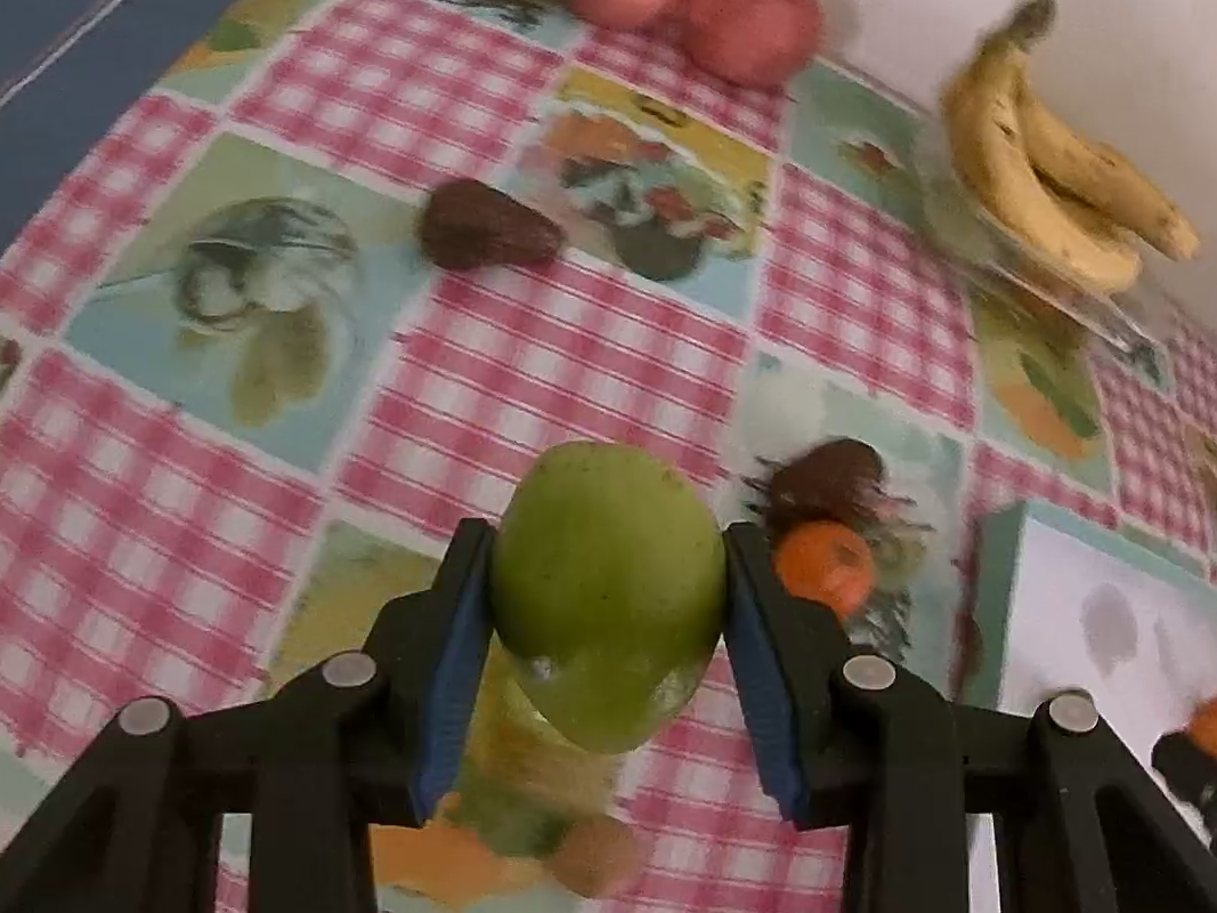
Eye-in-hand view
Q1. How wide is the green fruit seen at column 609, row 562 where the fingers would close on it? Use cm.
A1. 3.5 cm

